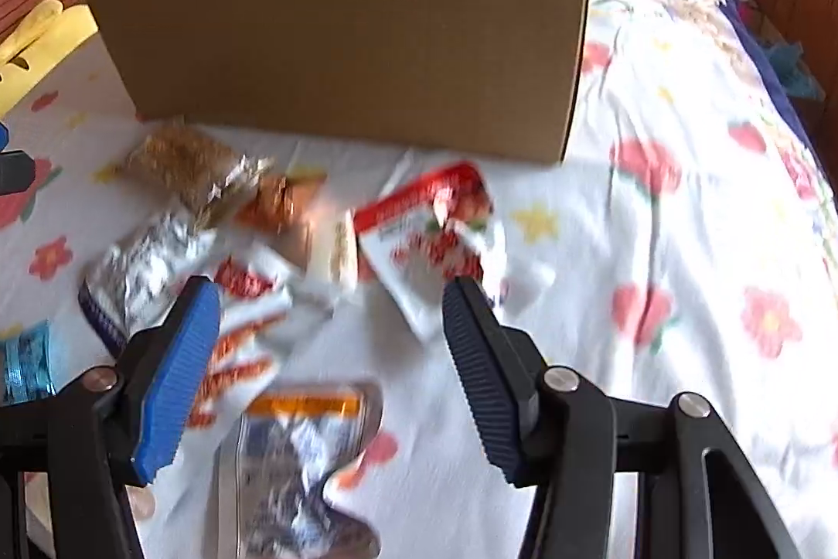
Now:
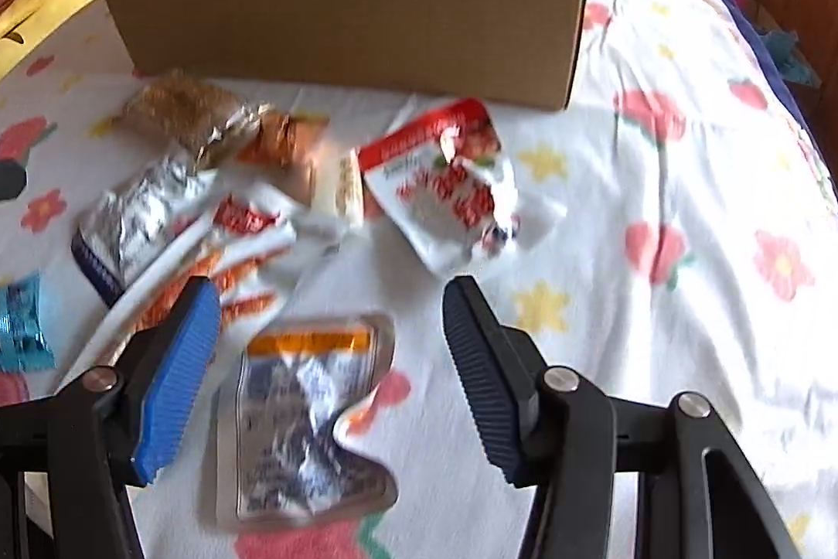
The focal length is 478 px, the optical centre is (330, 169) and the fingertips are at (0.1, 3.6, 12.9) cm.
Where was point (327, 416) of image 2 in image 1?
[318, 477]
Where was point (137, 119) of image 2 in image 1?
[140, 170]
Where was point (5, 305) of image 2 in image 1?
[16, 357]
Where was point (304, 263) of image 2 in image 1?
[299, 331]
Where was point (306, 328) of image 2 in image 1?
[300, 391]
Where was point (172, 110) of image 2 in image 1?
[173, 164]
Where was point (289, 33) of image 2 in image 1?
[287, 88]
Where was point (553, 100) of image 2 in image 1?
[549, 154]
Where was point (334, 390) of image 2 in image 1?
[325, 452]
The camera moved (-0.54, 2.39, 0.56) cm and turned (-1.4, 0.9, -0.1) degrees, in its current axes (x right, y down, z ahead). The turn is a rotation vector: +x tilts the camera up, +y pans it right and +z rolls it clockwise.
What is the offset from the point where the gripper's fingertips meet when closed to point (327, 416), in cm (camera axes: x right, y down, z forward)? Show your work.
Same point in image 1: (318, 477)
Lens distortion: too large to triangulate
Depth ≈ 13.5 cm
Right of the camera ≈ -0.1 cm
Down from the camera ≈ 7.7 cm
From the fingertips = (right, down, depth) - fingertips = (-0.1, 7.7, 13.5) - (0.1, 3.6, 12.9) = (-0.2, 4.1, 0.6) cm
If I closed now, would that point be between the fingertips? no
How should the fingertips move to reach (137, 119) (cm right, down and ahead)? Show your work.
Same point in image 1: (140, 170)
Lens distortion: too large to triangulate
Depth ≈ 27.3 cm
Right of the camera ≈ -11.7 cm
Down from the camera ≈ -3.1 cm
From the fingertips = (right, down, depth) - fingertips = (-11.7, -3.1, 27.3) - (0.1, 3.6, 12.9) = (-11.8, -6.7, 14.4) cm
If I closed now, would that point be between the fingertips? no
